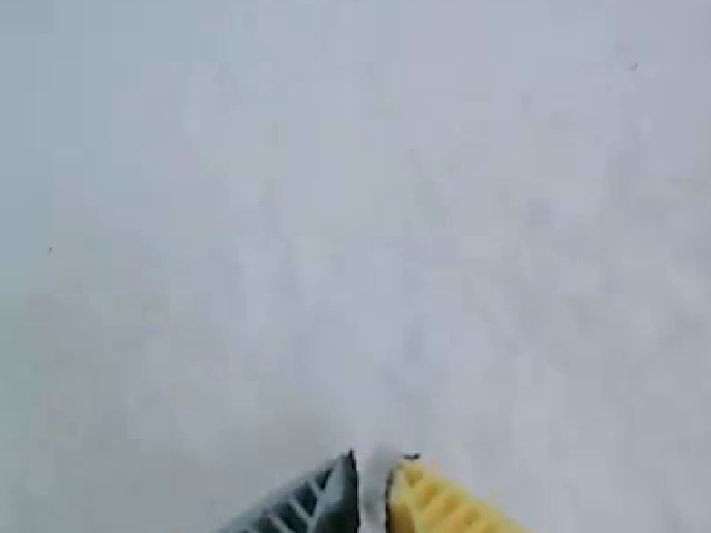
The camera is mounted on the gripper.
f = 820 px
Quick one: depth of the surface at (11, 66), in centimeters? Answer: Roughly 24.7 cm.
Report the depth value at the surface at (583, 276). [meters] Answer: Roughly 0.195 m.
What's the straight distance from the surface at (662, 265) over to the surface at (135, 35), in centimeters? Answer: Roughly 16.3 cm.
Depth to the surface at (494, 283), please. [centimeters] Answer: Roughly 19.7 cm.
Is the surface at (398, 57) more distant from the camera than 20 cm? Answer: Yes.
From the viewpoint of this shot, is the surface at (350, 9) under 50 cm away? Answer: Yes.
